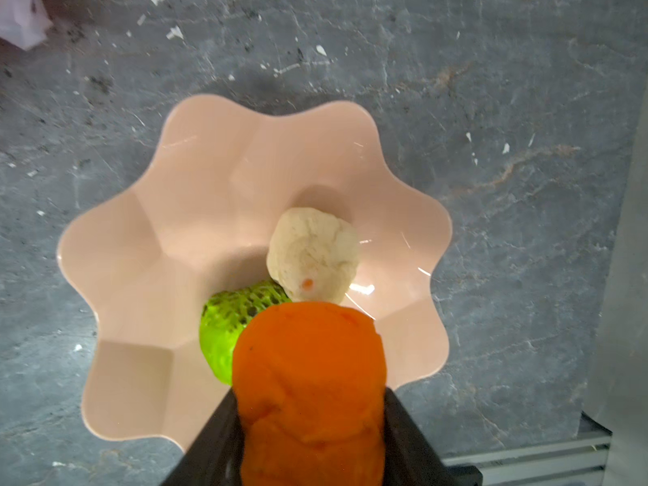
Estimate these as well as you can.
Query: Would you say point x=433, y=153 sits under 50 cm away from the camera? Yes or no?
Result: yes
